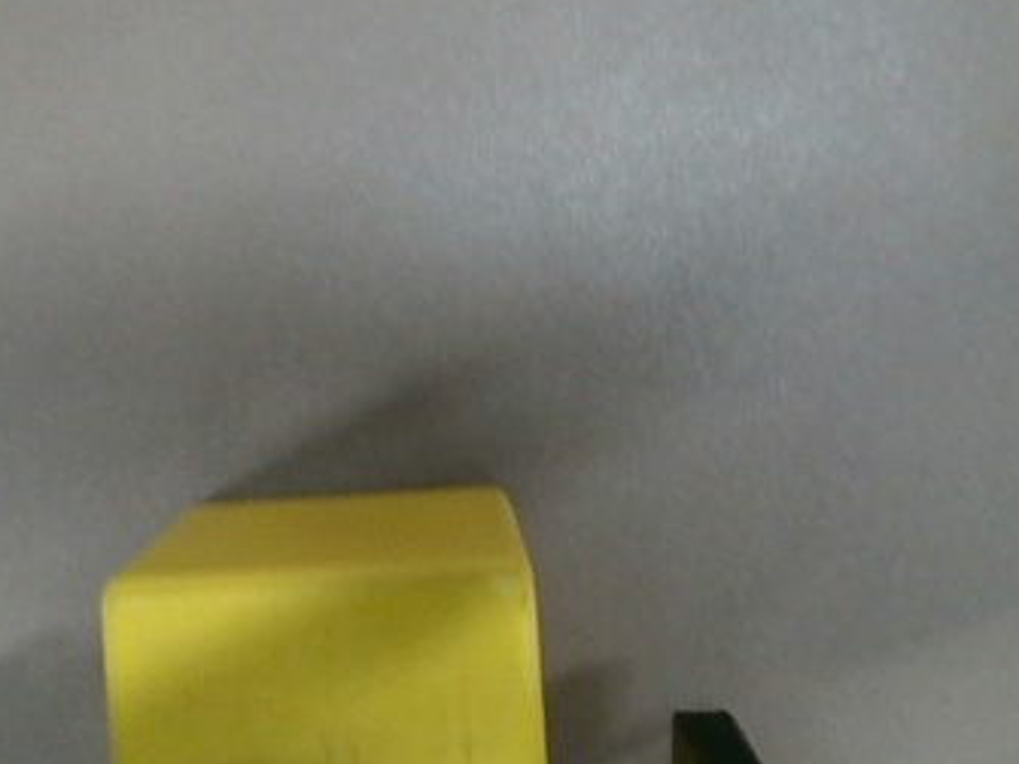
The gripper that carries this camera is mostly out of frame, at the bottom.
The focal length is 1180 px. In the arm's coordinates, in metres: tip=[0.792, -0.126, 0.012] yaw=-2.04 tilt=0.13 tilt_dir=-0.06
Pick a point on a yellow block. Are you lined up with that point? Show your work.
Yellow block: pixel (336, 747)
Where the gripper would land: (328, 737)
Error right in the picture ~ 0.003 m
Error up in the picture ~ 0.007 m
Picture right, in the arm's axes = (cos(yaw), sin(yaw)) = (cos(-2.04), sin(-2.04)) = (-0.452, -0.892)
Picture up, in the arm's axes = (-sin(yaw), cos(yaw)) = (0.892, -0.452)
Move = error right * picture right + error up * picture up = 0.003 * (-0.452, -0.892) + 0.007 * (0.892, -0.452) = (0.005, -0.006) m
Goal = tip + move = (0.792, -0.126) + (0.005, -0.006) = (0.797, -0.132) m
Length of the move = sqrt(0.005**2 + (-0.006)**2) = 0.008 m
Lined up (within 0.02 m)? 0.008 < 0.02, so yes
